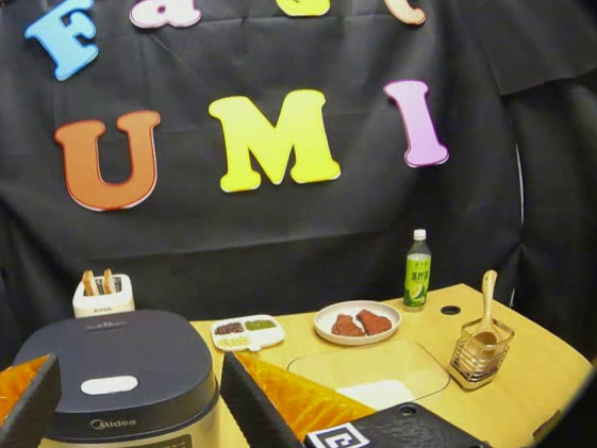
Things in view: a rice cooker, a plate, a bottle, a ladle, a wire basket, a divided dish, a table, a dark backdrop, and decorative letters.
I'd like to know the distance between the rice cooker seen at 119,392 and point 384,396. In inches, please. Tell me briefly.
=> Around 14.5 inches.
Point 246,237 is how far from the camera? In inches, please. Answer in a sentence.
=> The depth is 35.8 inches.
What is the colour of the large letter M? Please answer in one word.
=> Yellow
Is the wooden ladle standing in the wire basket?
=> Yes, the wooden ladle is standing in the wire basket.
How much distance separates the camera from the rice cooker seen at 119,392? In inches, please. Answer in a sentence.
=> It's roughly 8.3 inches from the lens.
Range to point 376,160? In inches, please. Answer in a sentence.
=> It's roughly 37.4 inches from the lens.
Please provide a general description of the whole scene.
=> A light wooden table holds a rice cooker, a divided dish of small food items, a plate with two reddish-brown pieces, a bottle, and a wire basket with a utensil. Behind the table hangs a black cloth decorated with large, colourful letters. Parts of a dark gripper are visible along the lower edge of the photo.
